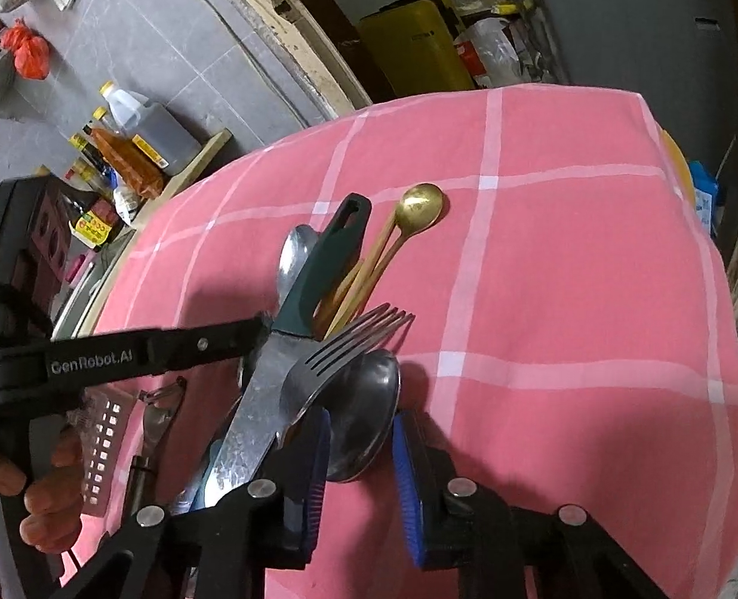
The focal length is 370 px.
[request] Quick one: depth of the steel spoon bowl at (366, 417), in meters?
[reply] 0.121 m.
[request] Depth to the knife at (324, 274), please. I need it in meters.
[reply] 0.186 m.
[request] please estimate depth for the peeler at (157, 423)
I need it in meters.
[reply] 0.205 m.
